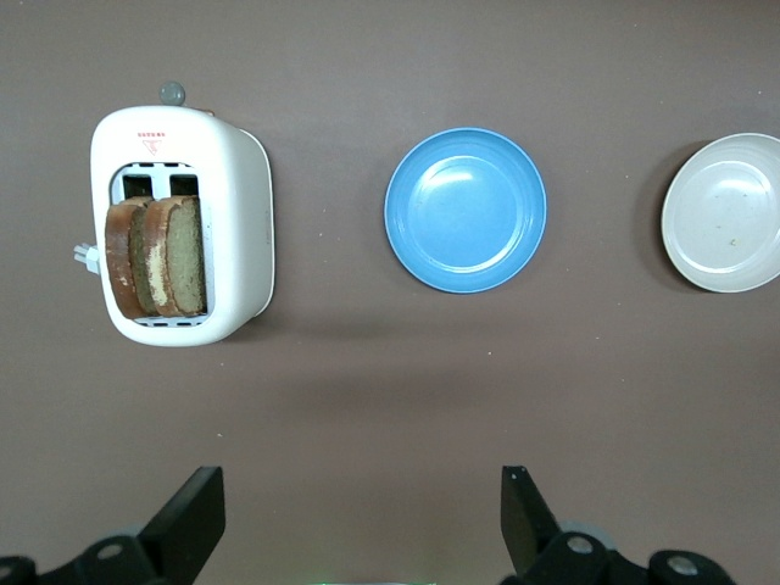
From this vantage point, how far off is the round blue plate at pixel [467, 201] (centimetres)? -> I'd say 58.7 centimetres.
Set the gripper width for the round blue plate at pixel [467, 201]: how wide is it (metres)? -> Maybe 0.196 metres.
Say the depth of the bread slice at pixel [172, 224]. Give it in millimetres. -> 387 millimetres from the camera.
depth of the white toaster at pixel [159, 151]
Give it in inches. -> 16.4 inches from the camera.
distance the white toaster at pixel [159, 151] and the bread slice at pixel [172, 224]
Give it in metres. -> Roughly 0.079 metres in a straight line.
